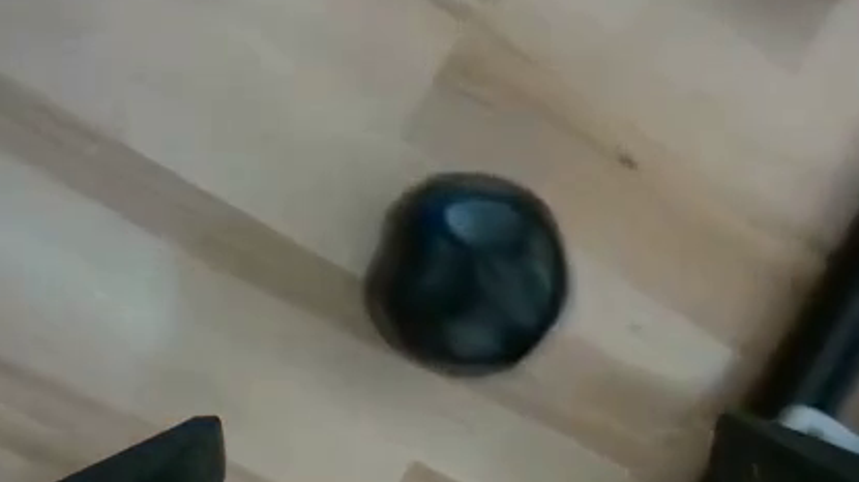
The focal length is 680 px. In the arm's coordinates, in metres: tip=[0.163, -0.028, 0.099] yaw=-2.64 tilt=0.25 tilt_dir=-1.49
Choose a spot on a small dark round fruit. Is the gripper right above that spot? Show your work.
Small dark round fruit: pixel (468, 272)
Where the gripper would land: (432, 366)
Gap right in the picture ≈ 0.008 m
Gap up in the picture ≈ 0.027 m
Picture right, in the arm's axes = (cos(yaw), sin(yaw)) = (cos(-2.64), sin(-2.64)) = (-0.877, -0.481)
Picture up, in the arm's axes = (-sin(yaw), cos(yaw)) = (0.481, -0.877)
Move = gap right * picture right + gap up * picture up = 0.008 * (-0.877, -0.481) + 0.027 * (0.481, -0.877) = (0.006, -0.028) m
New position = tip + move = (0.163, -0.028) + (0.006, -0.028) = (0.169, -0.056) m
Length of the move = sqrt(0.006^2 + (-0.028)^2) = 0.029 m
Lined up (within 0.02 m)? 0.029 >= 0.02, so no
